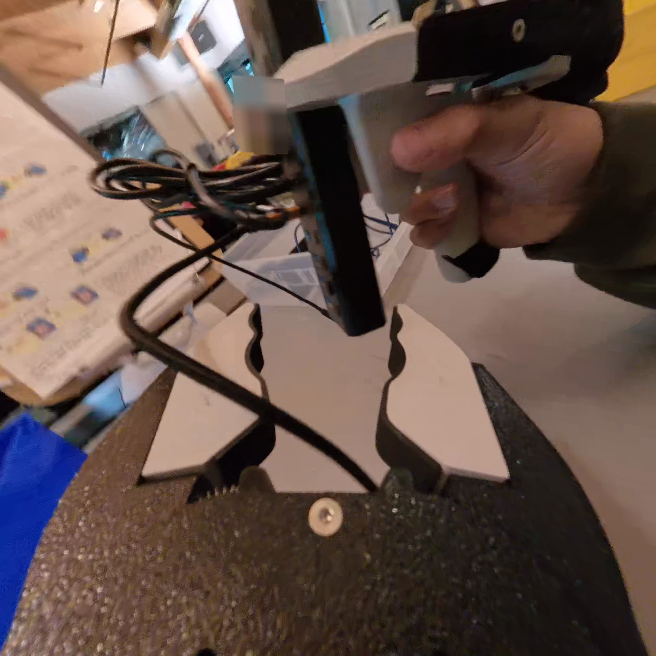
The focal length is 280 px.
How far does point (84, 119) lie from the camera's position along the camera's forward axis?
4.952 meters

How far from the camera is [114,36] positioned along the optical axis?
4.362 meters

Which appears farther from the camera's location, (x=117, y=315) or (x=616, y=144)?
(x=117, y=315)

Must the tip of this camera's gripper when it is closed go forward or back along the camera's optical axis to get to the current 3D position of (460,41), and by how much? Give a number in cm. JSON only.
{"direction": "back", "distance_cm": 4.9}

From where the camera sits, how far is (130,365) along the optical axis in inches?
22.60

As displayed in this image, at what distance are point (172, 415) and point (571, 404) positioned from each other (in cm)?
24.4

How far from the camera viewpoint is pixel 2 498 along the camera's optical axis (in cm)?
24.8

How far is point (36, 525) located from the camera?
25.8 centimetres

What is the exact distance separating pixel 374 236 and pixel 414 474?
0.467 m

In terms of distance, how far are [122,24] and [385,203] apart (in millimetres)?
7149

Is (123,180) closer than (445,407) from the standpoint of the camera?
No

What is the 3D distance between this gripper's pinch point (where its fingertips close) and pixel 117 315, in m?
0.398

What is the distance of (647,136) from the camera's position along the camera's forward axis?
0.120m

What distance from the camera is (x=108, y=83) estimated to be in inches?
194.80

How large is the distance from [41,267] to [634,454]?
63.2 centimetres

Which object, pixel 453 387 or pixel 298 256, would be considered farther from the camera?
pixel 298 256

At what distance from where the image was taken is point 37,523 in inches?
10.22

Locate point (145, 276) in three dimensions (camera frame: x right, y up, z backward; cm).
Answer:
(-28.0, 8.0, -42.3)

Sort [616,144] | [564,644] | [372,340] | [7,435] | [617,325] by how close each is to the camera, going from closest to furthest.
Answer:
[564,644]
[616,144]
[617,325]
[372,340]
[7,435]

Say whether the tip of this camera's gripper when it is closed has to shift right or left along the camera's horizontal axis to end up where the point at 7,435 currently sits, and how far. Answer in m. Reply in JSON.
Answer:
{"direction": "left", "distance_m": 0.413}

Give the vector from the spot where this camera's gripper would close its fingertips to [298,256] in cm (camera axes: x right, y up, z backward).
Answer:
(-3.5, 7.6, -18.9)

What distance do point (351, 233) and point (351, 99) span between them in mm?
49

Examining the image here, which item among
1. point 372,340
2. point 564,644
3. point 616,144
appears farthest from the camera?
point 372,340

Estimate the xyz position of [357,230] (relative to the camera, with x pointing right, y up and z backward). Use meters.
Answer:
(0.014, 0.046, -0.130)

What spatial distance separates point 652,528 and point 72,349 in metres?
0.566

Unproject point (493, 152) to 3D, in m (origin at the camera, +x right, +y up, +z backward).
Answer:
(0.074, 0.079, -0.123)

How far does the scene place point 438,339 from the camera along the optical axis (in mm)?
101
